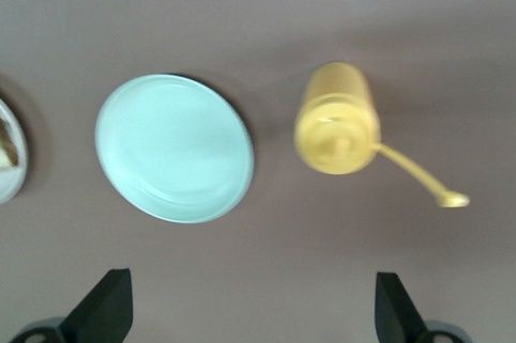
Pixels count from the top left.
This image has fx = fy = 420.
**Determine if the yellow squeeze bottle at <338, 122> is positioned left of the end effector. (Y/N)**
N

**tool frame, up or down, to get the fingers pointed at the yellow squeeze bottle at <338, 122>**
Move the gripper up.

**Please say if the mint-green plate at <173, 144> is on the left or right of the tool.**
Left, that's it.

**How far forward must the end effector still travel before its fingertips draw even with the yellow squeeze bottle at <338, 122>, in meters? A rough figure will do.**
About 0.16 m, forward only.

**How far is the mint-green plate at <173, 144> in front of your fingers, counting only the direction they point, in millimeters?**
370 mm ahead.

